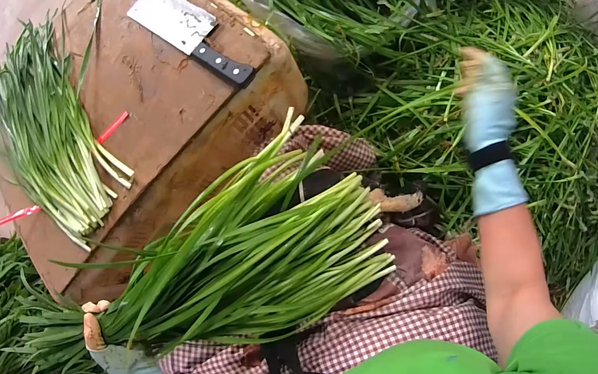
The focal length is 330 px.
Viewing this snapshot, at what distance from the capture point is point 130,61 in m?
0.434

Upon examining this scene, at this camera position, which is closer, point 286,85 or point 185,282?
point 185,282

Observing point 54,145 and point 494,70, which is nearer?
point 494,70

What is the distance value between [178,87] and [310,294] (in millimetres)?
324

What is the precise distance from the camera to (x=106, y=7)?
0.457 metres

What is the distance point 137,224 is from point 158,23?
30.8cm

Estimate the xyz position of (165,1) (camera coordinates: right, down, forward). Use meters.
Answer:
(-0.211, -0.288, 0.431)

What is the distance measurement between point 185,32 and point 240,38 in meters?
0.086

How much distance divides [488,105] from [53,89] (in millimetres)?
640

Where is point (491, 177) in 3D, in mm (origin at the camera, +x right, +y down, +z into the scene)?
(221, -4, 334)

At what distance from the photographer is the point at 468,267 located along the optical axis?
0.434 meters

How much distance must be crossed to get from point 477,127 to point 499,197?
0.277 feet

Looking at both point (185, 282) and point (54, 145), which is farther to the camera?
point (54, 145)

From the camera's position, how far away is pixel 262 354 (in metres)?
0.437

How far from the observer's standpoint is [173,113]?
1.365 ft

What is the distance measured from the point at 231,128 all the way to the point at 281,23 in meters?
0.234

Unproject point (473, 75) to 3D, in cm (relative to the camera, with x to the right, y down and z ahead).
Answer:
(21.7, -12.8, 34.8)

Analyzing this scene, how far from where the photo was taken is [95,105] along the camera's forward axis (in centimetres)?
43.8

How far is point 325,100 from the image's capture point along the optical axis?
0.624 meters

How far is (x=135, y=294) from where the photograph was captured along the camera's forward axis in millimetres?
302

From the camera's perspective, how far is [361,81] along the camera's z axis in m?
0.638
